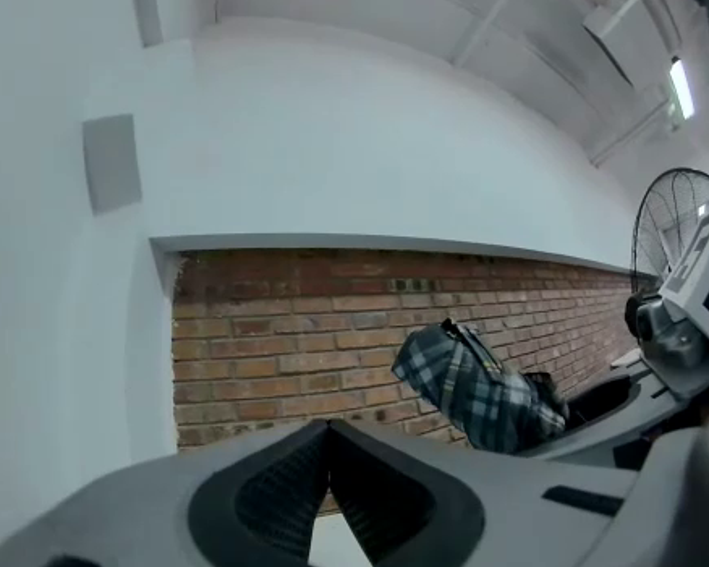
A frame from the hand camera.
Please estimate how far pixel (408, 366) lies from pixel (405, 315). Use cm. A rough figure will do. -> 68 centimetres
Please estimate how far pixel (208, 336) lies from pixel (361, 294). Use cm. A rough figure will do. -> 49 centimetres
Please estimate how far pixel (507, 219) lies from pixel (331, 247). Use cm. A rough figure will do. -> 80 centimetres
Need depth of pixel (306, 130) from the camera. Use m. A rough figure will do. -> 0.77 metres
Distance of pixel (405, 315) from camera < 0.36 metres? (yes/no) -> no
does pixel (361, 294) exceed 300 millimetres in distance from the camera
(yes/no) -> yes
